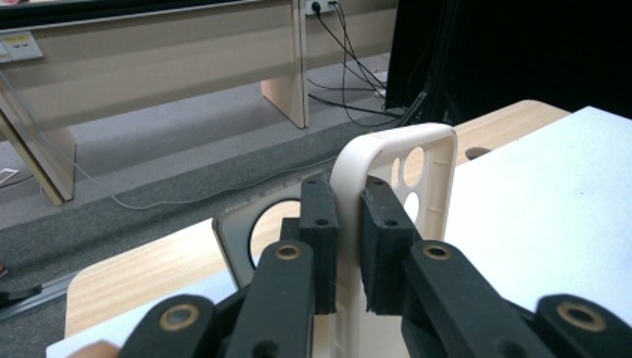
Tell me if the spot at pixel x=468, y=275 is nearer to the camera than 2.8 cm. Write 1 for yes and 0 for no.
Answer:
0
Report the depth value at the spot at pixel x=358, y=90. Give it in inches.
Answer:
88.3 in
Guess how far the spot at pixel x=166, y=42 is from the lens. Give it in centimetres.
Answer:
131.5 cm
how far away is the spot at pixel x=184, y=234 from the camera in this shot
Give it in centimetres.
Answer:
38.9 cm
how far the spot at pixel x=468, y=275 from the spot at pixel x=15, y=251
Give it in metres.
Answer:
1.711 m
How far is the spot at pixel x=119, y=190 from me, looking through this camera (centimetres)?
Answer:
151.7 cm
